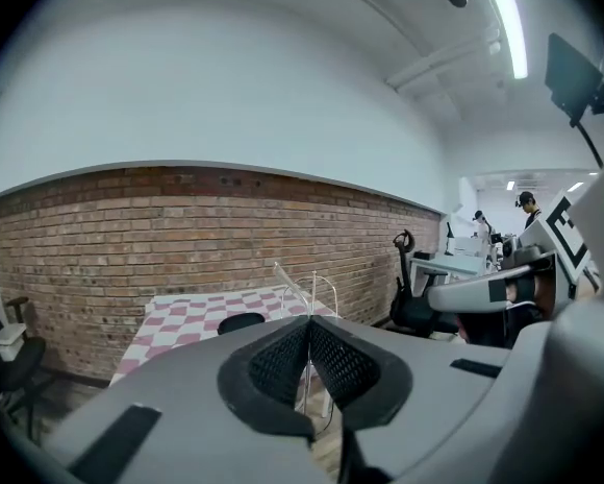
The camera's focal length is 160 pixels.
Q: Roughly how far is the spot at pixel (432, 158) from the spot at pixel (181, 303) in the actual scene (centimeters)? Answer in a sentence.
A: The distance separating the spot at pixel (432, 158) and the spot at pixel (181, 303) is roughly 305.4 centimeters.
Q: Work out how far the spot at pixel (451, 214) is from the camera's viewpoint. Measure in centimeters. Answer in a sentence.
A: The camera is separated from the spot at pixel (451, 214) by 205.8 centimeters.
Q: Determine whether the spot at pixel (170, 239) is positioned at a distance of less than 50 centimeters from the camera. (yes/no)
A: No.
